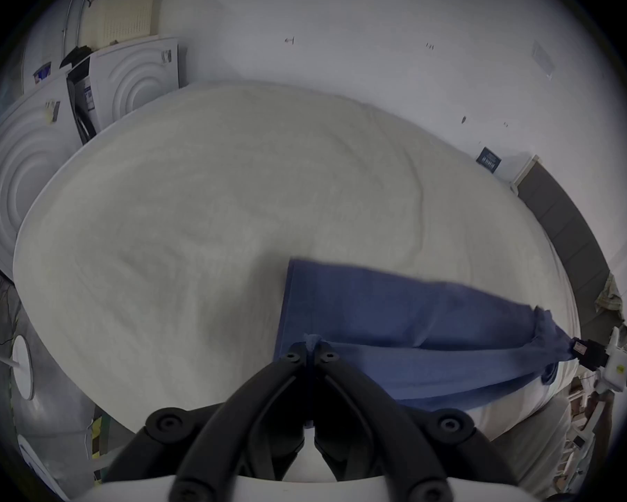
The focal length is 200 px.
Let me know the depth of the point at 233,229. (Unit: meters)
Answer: 0.209m
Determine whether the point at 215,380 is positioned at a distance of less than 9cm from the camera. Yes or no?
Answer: no
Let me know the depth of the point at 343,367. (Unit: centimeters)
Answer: 7.7cm
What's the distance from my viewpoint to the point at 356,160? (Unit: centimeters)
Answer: 34.8cm
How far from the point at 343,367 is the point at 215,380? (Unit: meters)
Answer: 0.120m
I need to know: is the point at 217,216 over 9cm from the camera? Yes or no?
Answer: yes
